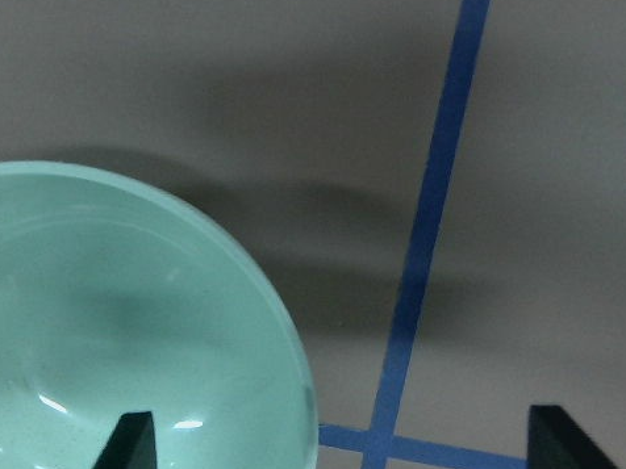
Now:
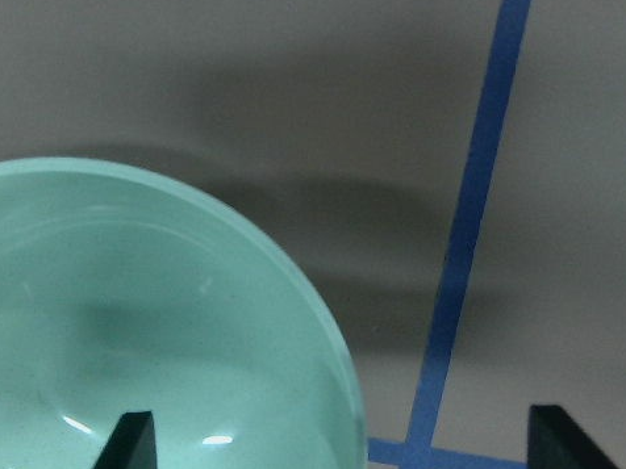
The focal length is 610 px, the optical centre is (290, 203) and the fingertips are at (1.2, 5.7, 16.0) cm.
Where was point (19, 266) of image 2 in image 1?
[4, 258]
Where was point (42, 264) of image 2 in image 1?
[26, 257]
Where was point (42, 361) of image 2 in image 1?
[27, 347]
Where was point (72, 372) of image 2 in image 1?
[55, 358]
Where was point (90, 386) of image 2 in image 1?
[71, 371]
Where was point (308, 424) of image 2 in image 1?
[271, 413]
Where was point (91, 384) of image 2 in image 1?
[73, 369]
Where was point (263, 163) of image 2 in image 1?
[238, 168]
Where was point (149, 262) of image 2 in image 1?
[126, 256]
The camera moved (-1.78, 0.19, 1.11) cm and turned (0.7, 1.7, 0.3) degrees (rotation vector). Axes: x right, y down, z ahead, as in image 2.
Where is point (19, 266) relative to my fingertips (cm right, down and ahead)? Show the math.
In image 1: (4, 258)
Lens distortion: small
Corrected for the turn = (4, 258) rotated by (-0.7, -1.7, -0.3) degrees = (-18, 268)
Shift in x = -18 - 19 = -37 px
Pixels from centre = -18 - 290 = -308 px
Depth = (focal length × move right - pixels from centre × move ahead) / shift = (610 × (-1.78) - (-308) × 1.11) / (-37) = (-1085.8 - (-341.88)) / (-37) = -743.92 / (-37) = 20.1 cm
Right of the camera = (x - centre x) × depth / focal length = (19 - 290) × 20.1 / 610 = -8.9 cm
Down from the camera = (y - centre y) × depth / focal length = (266 - 203) × 20.1 / 610 = 2.1 cm
From the fingertips = (right, down, depth) - fingertips = (-8.9, 2.1, 20.1) - (1.2, 5.7, 16.0) = (-10.1, -3.6, 4.1) cm
Between the fingers? no
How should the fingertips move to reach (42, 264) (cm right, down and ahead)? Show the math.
In image 1: (26, 257)
Lens distortion: small
Corrected for the turn = (26, 257) rotated by (-0.7, -1.7, -0.3) degrees = (4, 267)
Shift in x = 4 - 42 = -38 px
Pixels from centre = 4 - 290 = -286 px
Depth = (focal length × move right - pixels from centre × move ahead) / shift = (610 × (-1.78) - (-286) × 1.11) / (-38) = (-1085.8 - (-317.46)) / (-38) = -768.34 / (-38) = 20.2 cm
Right of the camera = (x - centre x) × depth / focal length = (42 - 290) × 20.2 / 610 = -8.2 cm
Down from the camera = (y - centre y) × depth / focal length = (264 - 203) × 20.2 / 610 = 2.0 cm
From the fingertips = (right, down, depth) - fingertips = (-8.2, 2.0, 20.2) - (1.2, 5.7, 16.0) = (-9.4, -3.7, 4.2) cm
Between the fingers? no
